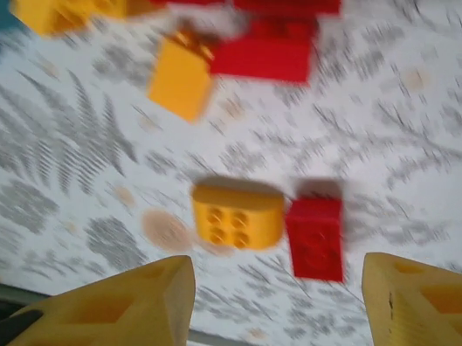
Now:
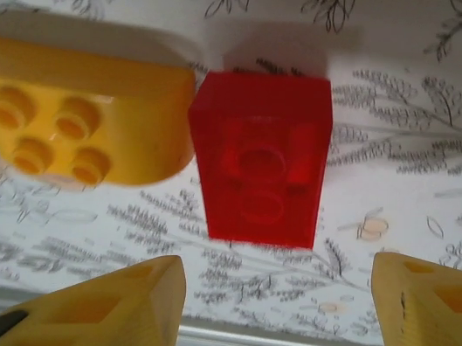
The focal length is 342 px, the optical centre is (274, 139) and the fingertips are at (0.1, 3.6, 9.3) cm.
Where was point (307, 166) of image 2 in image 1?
[333, 239]
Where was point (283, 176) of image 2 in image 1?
[325, 245]
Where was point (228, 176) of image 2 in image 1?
[301, 244]
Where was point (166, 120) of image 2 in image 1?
[273, 219]
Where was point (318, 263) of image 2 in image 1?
[359, 304]
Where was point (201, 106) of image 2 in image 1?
[290, 215]
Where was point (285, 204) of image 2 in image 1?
[326, 257]
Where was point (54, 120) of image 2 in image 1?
[229, 220]
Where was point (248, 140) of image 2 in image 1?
[309, 229]
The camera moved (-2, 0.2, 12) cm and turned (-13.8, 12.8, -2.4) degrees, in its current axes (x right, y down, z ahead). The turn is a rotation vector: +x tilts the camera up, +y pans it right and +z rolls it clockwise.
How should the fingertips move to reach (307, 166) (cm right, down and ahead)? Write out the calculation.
Same point in image 1: (333, 239)
Lens distortion: small
With the camera's turn undone = (333, 239) rotated by (13.8, -12.8, 2.4) degrees = (253, 154)
Disparity in x = 253 − 307 = -54 px
Pixels from centre = 253 − 274 = -21 px
Depth = (focal length × move right − pixels from centre × move ahead) / disparity = (342 × (-2) − (-21) × 12) / (-54) = (-684 − (-252)) / (-54) = -432 / (-54) = 8.0 cm
Right of the camera = (x − centre x) × depth / focal length = (307 − 274) × 8.0 / 342 = 0.8 cm
Down from the camera = (y − centre y) × depth / focal length = (166 − 139) × 8.0 / 342 = 0.6 cm
From the fingertips = (right, down, depth) − fingertips = (0.8, 0.6, 8.0) − (0.1, 3.6, 9.3) = (0.7, -3.0, -1.3) cm
Would the fingertips close on that exact spot? no
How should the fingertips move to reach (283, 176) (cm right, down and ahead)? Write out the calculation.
Same point in image 1: (325, 245)
Lens distortion: small
With the camera's turn undone = (325, 245) rotated by (13.8, -12.8, 2.4) degrees = (245, 159)
Disparity in x = 245 − 283 = -38 px
Pixels from centre = 245 − 274 = -29 px
Depth = (focal length × move right − pixels from centre × move ahead) / disparity = (342 × (-2) − (-29) × 12) / (-38) = (-684 − (-348)) / (-38) = -336 / (-38) = 8.8 cm
Right of the camera = (x − centre x) × depth / focal length = (283 − 274) × 8.8 / 342 = 0.2 cm
Down from the camera = (y − centre y) × depth / focal length = (176 − 139) × 8.8 / 342 = 1.0 cm
From the fingertips = (right, down, depth) − fingertips = (0.2, 1.0, 8.8) − (0.1, 3.6, 9.3) = (0.1, -2.6, -0.5) cm
Would the fingertips close on that exact spot? no
